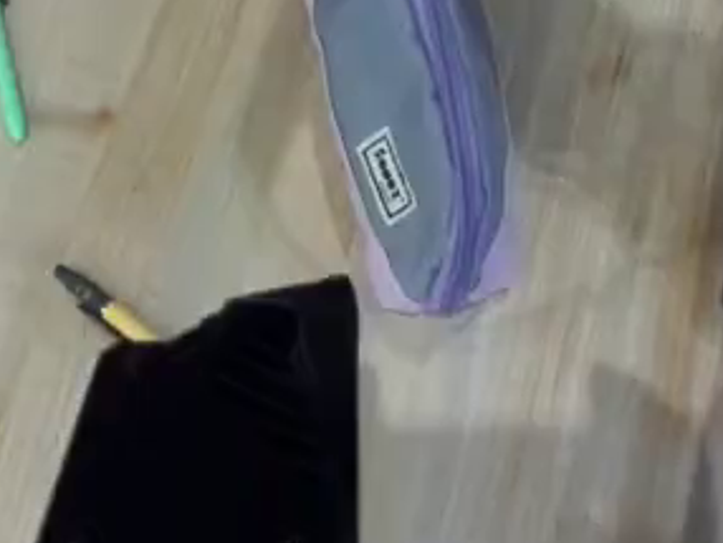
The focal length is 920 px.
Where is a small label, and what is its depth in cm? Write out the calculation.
Pixel: (377, 152)
Opposite edges: (371, 138), (402, 218)
Size in pixels = √((402 - 371)² + (218 - 138)²) = 86 px
Real size ≈ 3.9 cm
Depth = focal length × real size / size in pixels = 920 × 3.9 / 86 = 41.7 cm
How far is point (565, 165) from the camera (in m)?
0.465
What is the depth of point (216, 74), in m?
0.484
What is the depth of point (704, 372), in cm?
43.4
